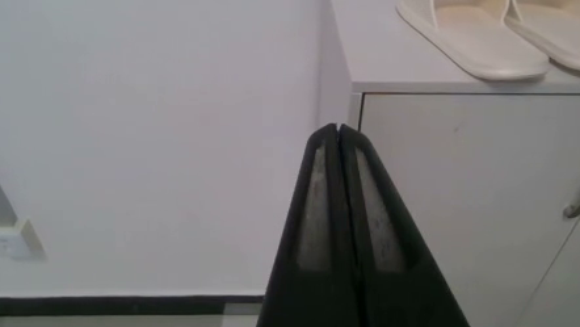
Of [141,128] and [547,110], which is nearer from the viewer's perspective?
[547,110]

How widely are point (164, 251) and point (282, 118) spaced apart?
1.071ft

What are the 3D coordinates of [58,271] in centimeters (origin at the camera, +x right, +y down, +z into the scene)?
(-39.8, 18.5, 74.4)

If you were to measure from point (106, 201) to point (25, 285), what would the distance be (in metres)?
0.274

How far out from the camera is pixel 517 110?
0.968 ft

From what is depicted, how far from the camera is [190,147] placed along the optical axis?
0.594 meters

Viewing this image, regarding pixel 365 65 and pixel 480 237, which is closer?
pixel 365 65

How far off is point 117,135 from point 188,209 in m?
0.157

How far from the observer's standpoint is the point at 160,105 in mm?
553

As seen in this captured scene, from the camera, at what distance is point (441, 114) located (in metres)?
0.293

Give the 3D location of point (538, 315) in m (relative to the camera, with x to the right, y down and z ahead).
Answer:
(0.276, 0.169, 0.465)

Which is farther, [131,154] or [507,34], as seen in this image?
[131,154]

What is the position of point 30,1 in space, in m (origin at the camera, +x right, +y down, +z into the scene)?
(-0.284, -0.177, 0.472)

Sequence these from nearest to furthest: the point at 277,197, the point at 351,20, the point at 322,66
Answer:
1. the point at 351,20
2. the point at 322,66
3. the point at 277,197

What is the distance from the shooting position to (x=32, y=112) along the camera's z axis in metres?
0.554

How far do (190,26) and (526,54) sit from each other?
35.6cm

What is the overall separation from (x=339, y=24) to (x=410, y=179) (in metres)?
0.140

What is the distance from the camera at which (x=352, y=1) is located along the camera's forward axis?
40.0cm

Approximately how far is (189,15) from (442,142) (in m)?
0.324

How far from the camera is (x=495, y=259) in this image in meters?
0.399

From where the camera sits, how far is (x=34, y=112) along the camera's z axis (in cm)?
55.5

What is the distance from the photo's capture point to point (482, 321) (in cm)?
47.2

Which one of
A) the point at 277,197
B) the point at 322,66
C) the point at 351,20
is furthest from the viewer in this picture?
the point at 277,197
